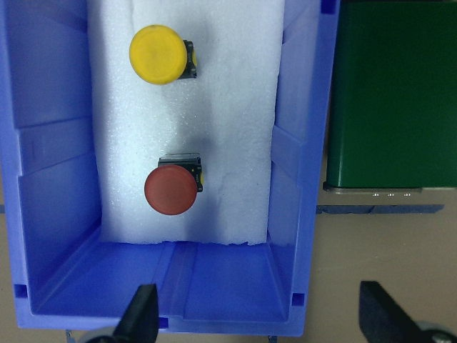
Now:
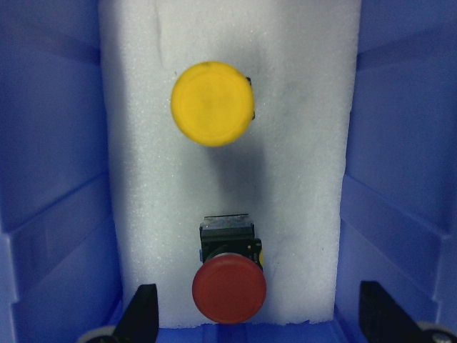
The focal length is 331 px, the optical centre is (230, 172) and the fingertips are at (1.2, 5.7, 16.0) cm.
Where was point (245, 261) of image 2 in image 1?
[183, 170]
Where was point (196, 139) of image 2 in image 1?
[146, 79]
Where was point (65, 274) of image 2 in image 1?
[56, 177]
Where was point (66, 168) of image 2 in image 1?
[59, 103]
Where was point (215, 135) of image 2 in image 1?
[159, 76]
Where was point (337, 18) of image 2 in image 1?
[267, 2]
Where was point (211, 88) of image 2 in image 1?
[155, 43]
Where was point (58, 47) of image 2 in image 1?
[56, 15]
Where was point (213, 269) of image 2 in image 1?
[159, 173]
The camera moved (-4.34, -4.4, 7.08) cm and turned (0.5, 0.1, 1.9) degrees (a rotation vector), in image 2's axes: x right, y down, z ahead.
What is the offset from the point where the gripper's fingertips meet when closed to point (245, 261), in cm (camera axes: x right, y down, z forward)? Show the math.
In image 1: (183, 170)
Lens distortion: small
With the camera's turn undone = (183, 170) rotated by (-0.5, -0.1, -1.9) degrees = (182, 174)
Parallax in y = 174 - 261 = -87 px
Pixels from centre = 174 - 172 = 2 px
Depth = (focal length × move down - pixels from centre × move ahead) / parallax = (331 × (-4.4) - 2 × 7.08) / (-87) = (-1456.4 - 14.16) / (-87) = -1470.56 / (-87) = 16.9 cm
Right of the camera = (x - centre x) × depth / focal length = (245 - 230) × 16.9 / 331 = 0.8 cm
Down from the camera = (y - centre y) × depth / focal length = (261 - 172) × 16.9 / 331 = 4.5 cm
Offset = (right, down, depth) - fingertips = (0.8, 4.5, 16.9) - (1.2, 5.7, 16.0) = (-0.4, -1.2, 0.9) cm
Would the fingertips close on that exact spot? maybe
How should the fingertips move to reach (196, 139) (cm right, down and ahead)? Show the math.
In image 1: (146, 79)
Lens distortion: small
With the camera's turn undone = (146, 79) rotated by (-0.5, -0.1, -1.9) degrees = (143, 85)
Parallax in y = 85 - 139 = -54 px
Pixels from centre = 85 - 172 = -87 px
Depth = (focal length × move down - pixels from centre × move ahead) / parallax = (331 × (-4.4) - (-87) × 7.08) / (-54) = (-1456.4 - (-615.96)) / (-54) = -840.44 / (-54) = 15.6 cm
Right of the camera = (x - centre x) × depth / focal length = (196 - 230) × 15.6 / 331 = -1.6 cm
Down from the camera = (y - centre y) × depth / focal length = (139 - 172) × 15.6 / 331 = -1.6 cm
Offset = (right, down, depth) - fingertips = (-1.6, -1.6, 15.6) - (1.2, 5.7, 16.0) = (-2.8, -7.3, -0.4) cm
Would the fingertips close on that exact spot? no
